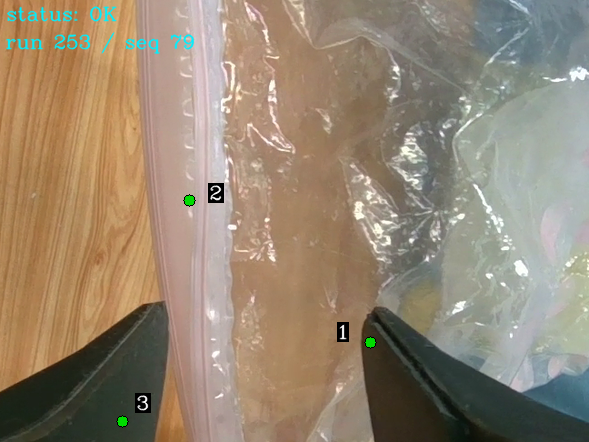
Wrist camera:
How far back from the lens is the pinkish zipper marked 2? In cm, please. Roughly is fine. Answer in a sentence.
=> The range from the camera to the pinkish zipper marked 2 is 15cm.
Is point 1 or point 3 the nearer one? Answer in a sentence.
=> Of point 3 and point 1, the one nearer the lens is point 3.
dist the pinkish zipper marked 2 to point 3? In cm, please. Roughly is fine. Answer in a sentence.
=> The actual distance between the pinkish zipper marked 2 and point 3 is close to 6cm.
